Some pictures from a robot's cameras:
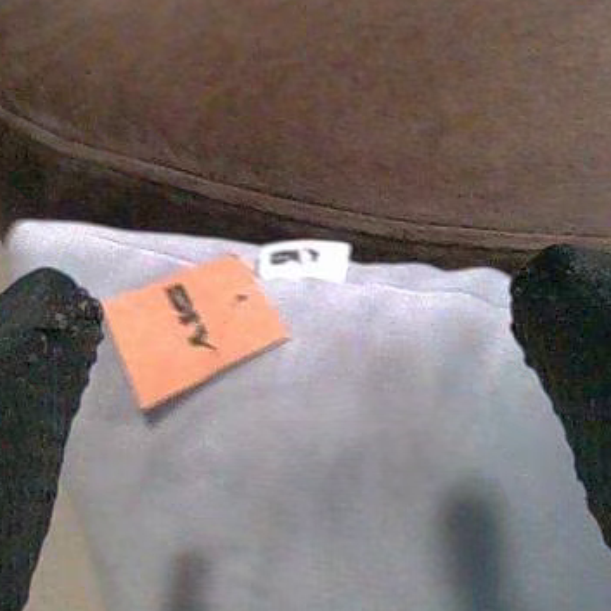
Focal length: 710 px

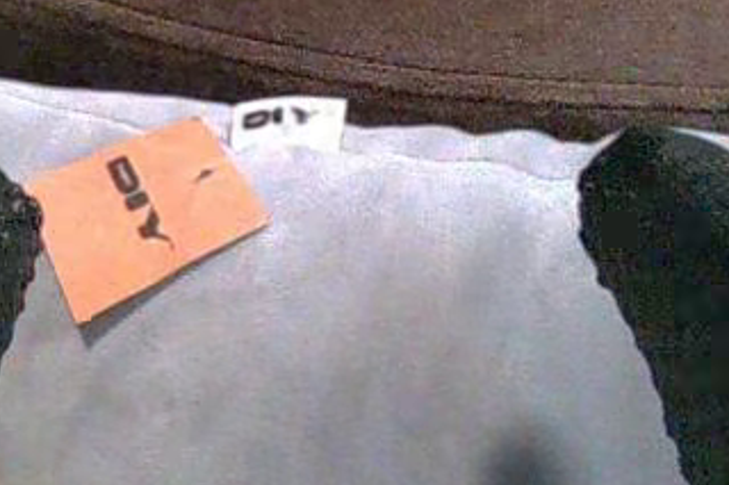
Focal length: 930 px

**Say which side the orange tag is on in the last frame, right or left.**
left

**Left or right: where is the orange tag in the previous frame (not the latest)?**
left

